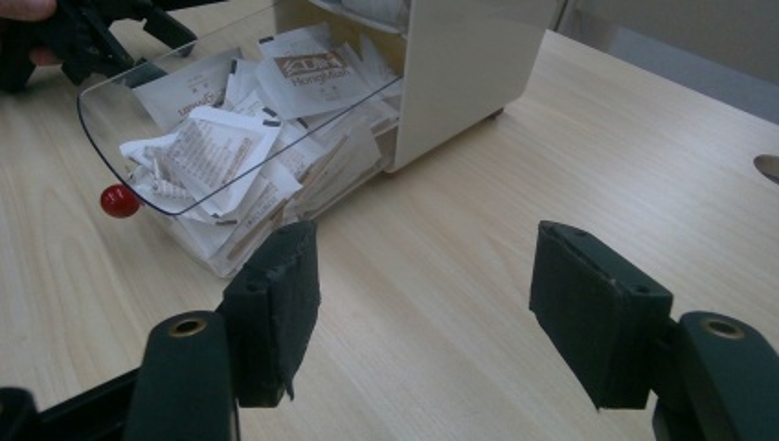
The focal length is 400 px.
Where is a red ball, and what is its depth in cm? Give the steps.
Position in the image: (120, 203)
Endpoints: (106, 189), (130, 214)
Size in the image = √((130 − 106)² + (214 − 189)²) = 35 px
Real size ≈ 1.6 cm
Distance = focal length × real size ÷ size in the image = 400 × 1.6 ÷ 35 = 18.3 cm
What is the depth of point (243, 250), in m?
0.205
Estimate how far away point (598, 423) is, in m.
0.178
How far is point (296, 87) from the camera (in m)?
0.233
